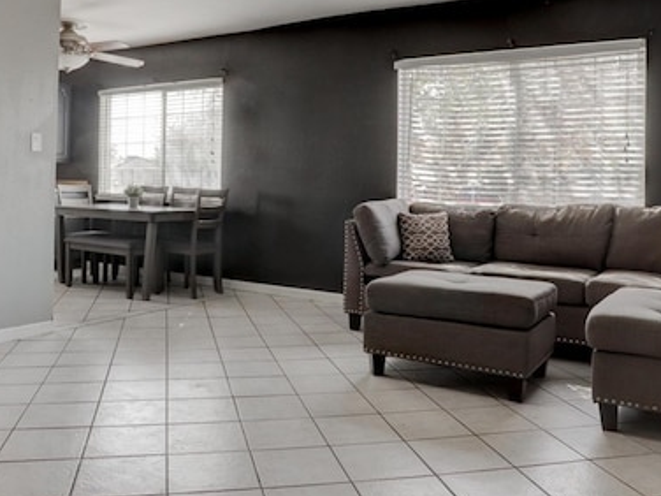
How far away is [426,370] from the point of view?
353cm

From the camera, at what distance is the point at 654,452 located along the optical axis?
250cm

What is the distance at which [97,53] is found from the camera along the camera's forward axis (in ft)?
17.3

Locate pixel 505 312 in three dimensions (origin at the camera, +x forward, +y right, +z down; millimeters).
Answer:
(2994, 831, 301)

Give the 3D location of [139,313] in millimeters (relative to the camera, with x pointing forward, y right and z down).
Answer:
(4638, -1489, 509)

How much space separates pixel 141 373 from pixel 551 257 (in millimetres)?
2804

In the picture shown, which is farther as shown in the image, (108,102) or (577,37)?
(108,102)

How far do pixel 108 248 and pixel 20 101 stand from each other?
5.92ft

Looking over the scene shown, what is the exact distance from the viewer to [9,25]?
11.9 feet

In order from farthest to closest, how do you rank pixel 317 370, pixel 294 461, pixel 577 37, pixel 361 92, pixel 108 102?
pixel 108 102
pixel 361 92
pixel 577 37
pixel 317 370
pixel 294 461

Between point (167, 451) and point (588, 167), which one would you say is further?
point (588, 167)

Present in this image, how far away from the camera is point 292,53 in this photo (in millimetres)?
5464

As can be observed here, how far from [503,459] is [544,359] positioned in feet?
3.38

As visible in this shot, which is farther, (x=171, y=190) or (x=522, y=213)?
(x=171, y=190)

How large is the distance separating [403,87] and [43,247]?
10.0 ft

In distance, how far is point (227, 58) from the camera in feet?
19.2

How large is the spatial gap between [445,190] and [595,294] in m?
1.58

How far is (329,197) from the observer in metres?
5.37

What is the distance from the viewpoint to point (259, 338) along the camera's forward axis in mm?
4040

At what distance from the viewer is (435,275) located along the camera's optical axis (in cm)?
349

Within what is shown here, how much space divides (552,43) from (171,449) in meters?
3.82

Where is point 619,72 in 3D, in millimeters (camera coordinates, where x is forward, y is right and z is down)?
(4280, 2003, -1226)

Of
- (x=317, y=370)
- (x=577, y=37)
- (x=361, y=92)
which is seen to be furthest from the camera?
(x=361, y=92)
